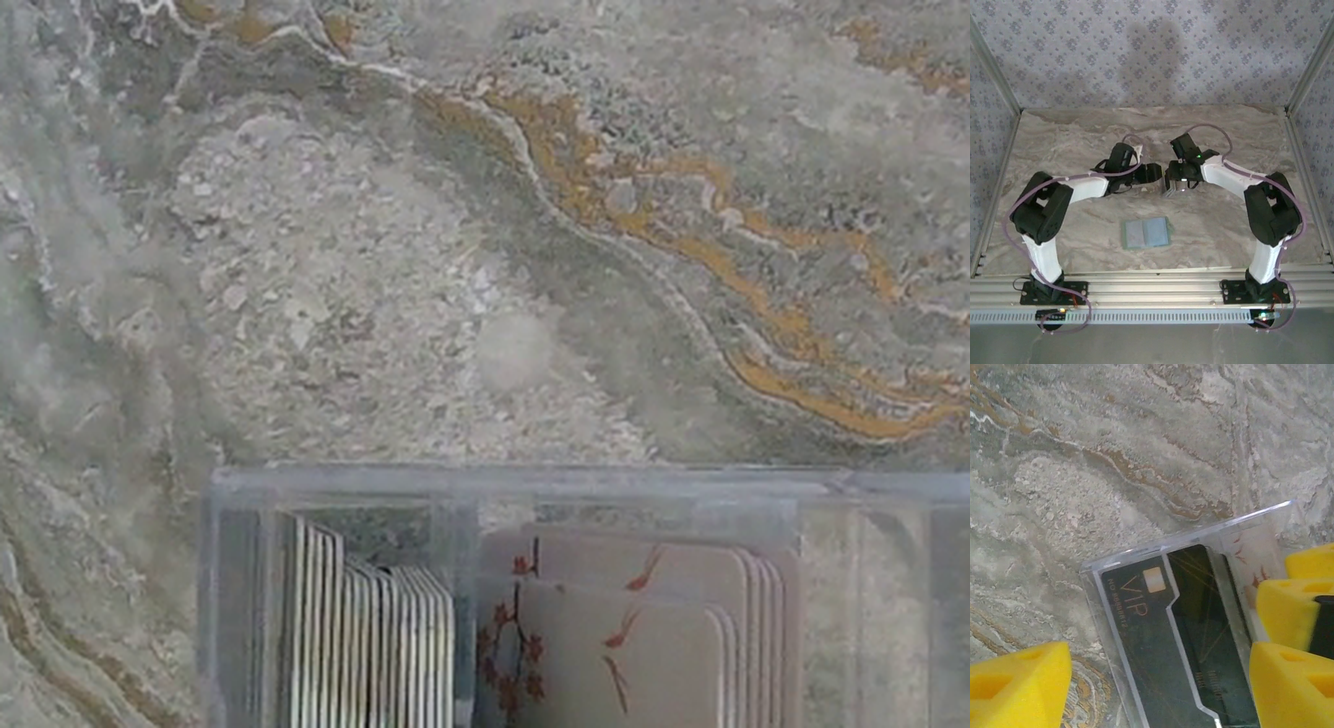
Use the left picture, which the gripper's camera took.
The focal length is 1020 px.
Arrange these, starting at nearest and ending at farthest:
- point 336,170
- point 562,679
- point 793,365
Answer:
point 562,679 < point 793,365 < point 336,170

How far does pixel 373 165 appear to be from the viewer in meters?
0.171

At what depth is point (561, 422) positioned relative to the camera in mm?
157

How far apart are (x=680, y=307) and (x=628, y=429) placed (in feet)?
0.066

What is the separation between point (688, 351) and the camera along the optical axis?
0.502 feet

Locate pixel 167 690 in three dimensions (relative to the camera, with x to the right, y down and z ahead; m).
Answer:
(-0.051, 0.053, 0.168)

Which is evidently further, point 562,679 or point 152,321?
point 152,321

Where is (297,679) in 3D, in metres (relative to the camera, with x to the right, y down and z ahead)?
(-0.020, 0.034, 0.108)

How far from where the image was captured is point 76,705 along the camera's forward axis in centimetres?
17.2

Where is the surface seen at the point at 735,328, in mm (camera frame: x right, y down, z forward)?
(38, -5, 152)

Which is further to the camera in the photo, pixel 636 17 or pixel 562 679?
pixel 636 17

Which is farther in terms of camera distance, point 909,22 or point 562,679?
point 909,22

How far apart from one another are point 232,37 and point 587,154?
0.064 meters

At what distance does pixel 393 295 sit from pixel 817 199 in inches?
2.66

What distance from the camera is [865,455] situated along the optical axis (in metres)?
0.144

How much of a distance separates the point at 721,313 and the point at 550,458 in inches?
1.35

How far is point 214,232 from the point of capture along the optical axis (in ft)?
0.580

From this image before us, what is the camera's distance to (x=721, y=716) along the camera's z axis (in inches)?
3.54

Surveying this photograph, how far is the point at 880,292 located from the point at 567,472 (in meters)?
0.054

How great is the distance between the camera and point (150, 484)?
0.174 meters

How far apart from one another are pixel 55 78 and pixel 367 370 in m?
0.076

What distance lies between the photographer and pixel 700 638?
0.305ft

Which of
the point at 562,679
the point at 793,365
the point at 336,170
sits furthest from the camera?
the point at 336,170
